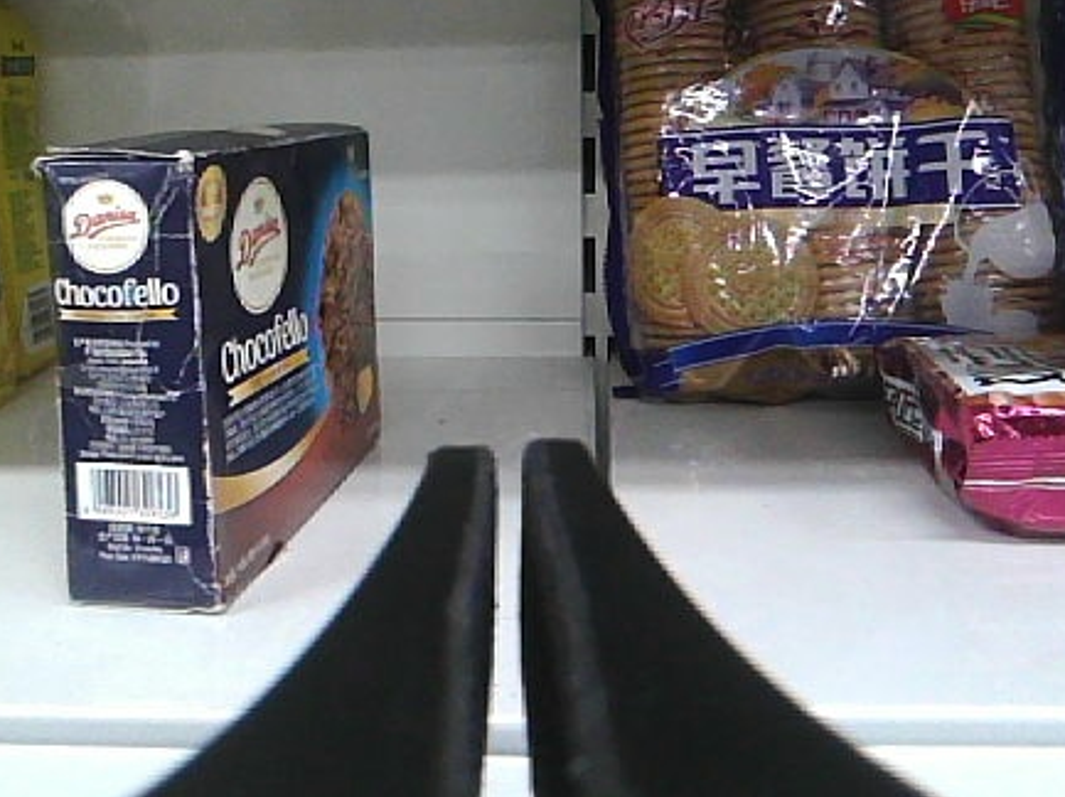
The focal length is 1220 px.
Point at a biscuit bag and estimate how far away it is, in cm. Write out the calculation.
Pixel: (827, 168)
Endpoints: (611, 188), (1046, 162)
Span in pixels = sqrt((1046 - 611)^2 + (188 - 162)^2) = 436 px
True span ≈ 17.3 cm
Distance from the camera = focal length * true span / span in pixels = 1220 * 17.3 / 436 = 48.4 cm
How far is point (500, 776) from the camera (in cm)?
26.0
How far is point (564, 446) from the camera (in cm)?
11.6
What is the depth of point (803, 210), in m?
0.48
